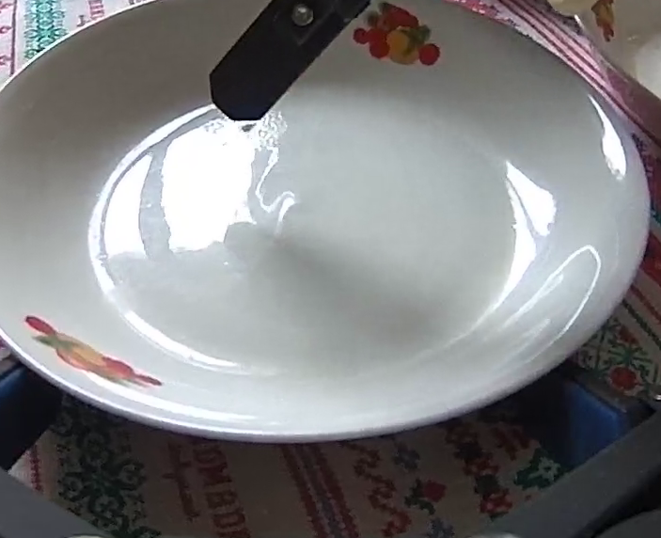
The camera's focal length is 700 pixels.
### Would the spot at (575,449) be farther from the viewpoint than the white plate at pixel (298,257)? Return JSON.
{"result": false}

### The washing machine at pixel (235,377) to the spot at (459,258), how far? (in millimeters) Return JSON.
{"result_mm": null}

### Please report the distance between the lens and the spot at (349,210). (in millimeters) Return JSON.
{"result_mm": 196}

